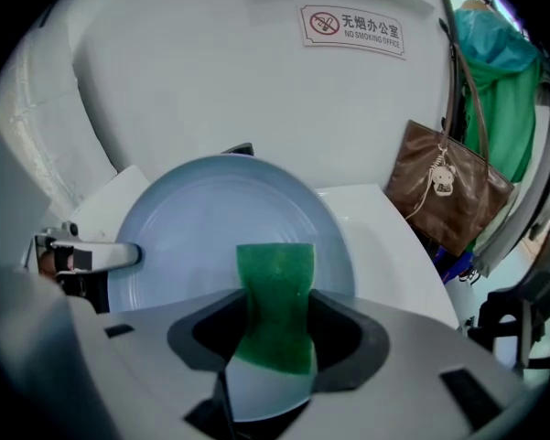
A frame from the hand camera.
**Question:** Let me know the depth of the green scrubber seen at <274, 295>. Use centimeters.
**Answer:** Around 8.6 centimeters.

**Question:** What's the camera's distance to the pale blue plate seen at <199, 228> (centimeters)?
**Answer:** Its depth is about 13.0 centimeters.

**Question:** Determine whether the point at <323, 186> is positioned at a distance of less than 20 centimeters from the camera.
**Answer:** Nope

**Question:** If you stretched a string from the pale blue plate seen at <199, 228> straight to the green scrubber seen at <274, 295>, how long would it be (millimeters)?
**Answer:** 98 millimeters

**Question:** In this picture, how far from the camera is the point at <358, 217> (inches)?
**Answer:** Estimated at 12.2 inches.

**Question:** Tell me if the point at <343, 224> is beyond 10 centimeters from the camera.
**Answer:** Yep

